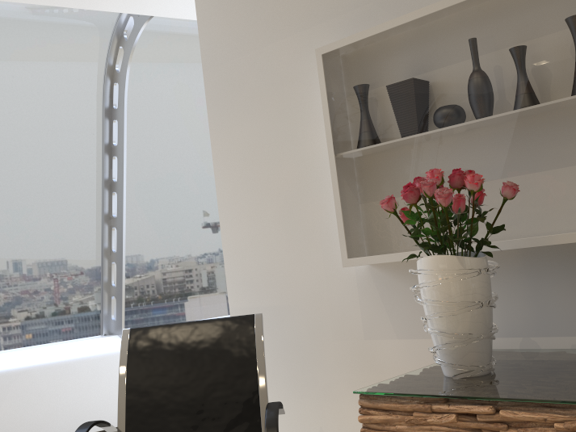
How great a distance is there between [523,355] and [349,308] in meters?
0.86

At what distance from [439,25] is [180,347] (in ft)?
5.51

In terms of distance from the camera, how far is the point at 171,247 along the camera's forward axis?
6.36 metres

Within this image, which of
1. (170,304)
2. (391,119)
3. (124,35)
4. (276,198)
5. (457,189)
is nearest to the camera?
(457,189)

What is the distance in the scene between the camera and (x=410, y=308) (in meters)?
2.94

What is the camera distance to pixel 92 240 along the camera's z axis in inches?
233

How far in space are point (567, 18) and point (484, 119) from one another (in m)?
0.41

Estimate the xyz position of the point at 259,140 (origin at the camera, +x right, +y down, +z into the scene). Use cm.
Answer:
(-14, -37, 348)

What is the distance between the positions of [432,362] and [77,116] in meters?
3.86

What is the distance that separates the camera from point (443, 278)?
2.18 m

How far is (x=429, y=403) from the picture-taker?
201 cm

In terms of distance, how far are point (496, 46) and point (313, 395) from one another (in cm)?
173

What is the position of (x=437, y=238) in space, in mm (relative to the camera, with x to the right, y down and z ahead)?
(469, 71, 2273)

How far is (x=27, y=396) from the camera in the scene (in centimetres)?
521

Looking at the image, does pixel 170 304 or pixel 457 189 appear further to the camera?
pixel 170 304

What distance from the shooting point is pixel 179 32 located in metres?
5.81

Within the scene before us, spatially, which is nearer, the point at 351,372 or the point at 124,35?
the point at 351,372

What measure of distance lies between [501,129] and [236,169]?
1494 mm

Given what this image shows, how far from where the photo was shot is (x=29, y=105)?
5450 mm

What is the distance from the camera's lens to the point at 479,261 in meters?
2.19

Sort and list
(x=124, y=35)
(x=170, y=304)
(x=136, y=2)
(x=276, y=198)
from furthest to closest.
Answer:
1. (x=170, y=304)
2. (x=124, y=35)
3. (x=136, y=2)
4. (x=276, y=198)

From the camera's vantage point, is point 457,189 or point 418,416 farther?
point 457,189

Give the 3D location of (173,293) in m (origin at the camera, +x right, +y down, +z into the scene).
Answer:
(-1.04, 0.70, 6.45)
